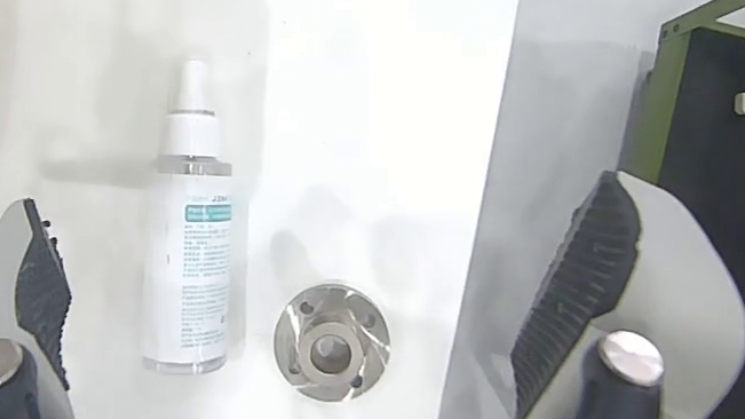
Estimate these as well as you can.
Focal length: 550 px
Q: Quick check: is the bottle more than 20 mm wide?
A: yes
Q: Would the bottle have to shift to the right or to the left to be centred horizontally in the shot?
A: right
